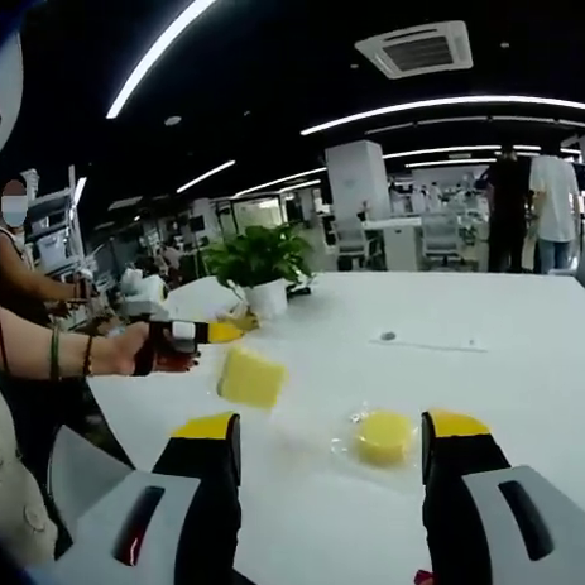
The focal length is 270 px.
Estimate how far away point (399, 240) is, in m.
3.234
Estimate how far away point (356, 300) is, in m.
0.956
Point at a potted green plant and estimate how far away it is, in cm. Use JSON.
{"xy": [260, 259], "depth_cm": 80.3}
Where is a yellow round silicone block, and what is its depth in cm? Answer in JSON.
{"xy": [384, 436], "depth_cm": 33.0}
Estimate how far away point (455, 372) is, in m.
0.483
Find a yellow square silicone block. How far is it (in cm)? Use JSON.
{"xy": [253, 379], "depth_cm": 34.3}
